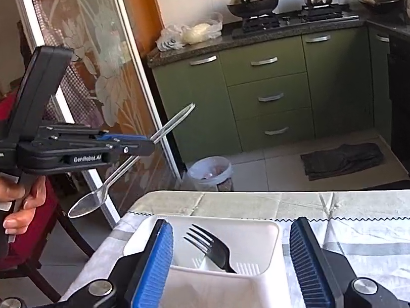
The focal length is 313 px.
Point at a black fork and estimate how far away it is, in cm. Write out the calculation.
Pixel: (209, 243)
Opposite edges: (189, 228), (230, 263)
Span in pixels = √((230 − 189)² + (263 − 228)²) = 54 px
Real span ≈ 5.4 cm
Depth = focal length × real span ÷ span in pixels = 313 × 5.4 ÷ 54 = 31.3 cm
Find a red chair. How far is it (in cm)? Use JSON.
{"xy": [43, 228], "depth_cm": 113.5}
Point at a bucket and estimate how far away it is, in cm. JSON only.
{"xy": [209, 174], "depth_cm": 177.8}
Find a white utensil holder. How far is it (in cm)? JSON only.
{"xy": [230, 304], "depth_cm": 25.5}
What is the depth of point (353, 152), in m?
1.776
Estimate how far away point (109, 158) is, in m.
0.256
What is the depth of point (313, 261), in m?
0.096
